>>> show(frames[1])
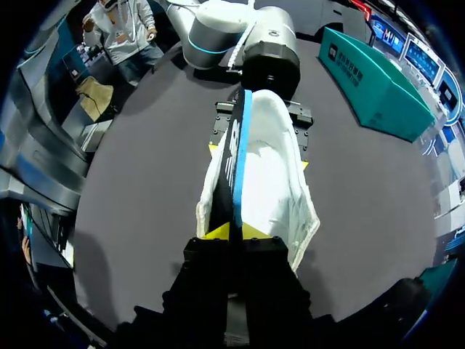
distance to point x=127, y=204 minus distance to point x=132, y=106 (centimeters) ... -11.2
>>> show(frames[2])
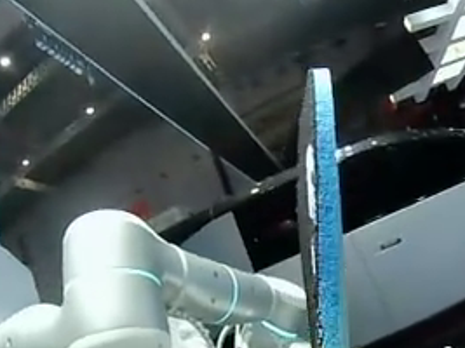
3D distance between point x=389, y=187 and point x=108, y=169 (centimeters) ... 441.1
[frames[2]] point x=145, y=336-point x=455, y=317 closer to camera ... point x=145, y=336
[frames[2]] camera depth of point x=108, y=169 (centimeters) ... 564.7
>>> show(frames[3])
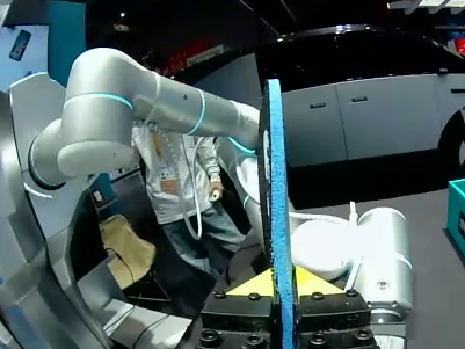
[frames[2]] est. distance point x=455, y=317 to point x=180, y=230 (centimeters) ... 227.8
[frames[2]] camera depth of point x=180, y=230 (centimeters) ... 307.3
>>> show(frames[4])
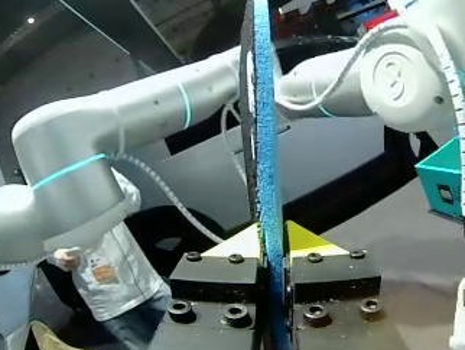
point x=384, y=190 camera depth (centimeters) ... 264.8
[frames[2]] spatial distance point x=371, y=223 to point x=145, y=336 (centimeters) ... 232.3
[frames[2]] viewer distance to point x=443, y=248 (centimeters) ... 223.3
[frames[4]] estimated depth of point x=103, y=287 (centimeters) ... 121.8
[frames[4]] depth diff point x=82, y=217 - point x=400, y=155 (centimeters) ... -223.5
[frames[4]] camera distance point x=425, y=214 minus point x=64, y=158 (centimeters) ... 34.8
